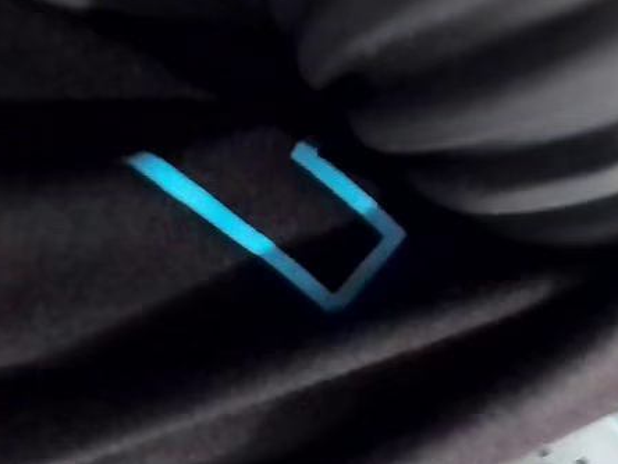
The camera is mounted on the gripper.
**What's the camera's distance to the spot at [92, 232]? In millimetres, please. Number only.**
71

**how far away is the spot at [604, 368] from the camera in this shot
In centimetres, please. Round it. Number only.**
5

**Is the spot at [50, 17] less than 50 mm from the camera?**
no

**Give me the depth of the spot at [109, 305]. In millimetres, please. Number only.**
68

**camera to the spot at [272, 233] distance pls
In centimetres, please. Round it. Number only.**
7

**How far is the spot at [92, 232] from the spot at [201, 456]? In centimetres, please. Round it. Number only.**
4

